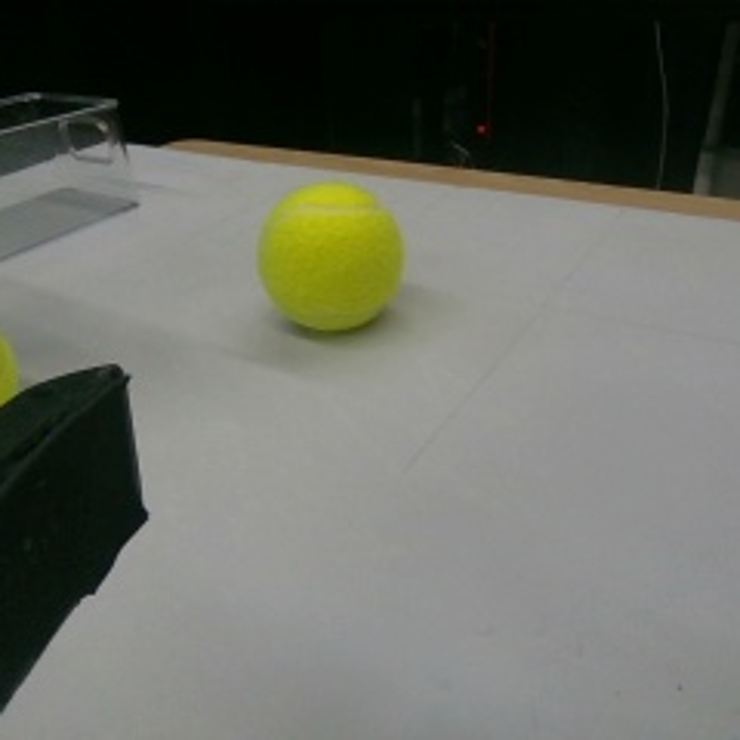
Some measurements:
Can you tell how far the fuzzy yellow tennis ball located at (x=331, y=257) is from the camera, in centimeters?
roughly 28 cm
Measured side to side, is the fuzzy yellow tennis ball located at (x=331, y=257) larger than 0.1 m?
nope
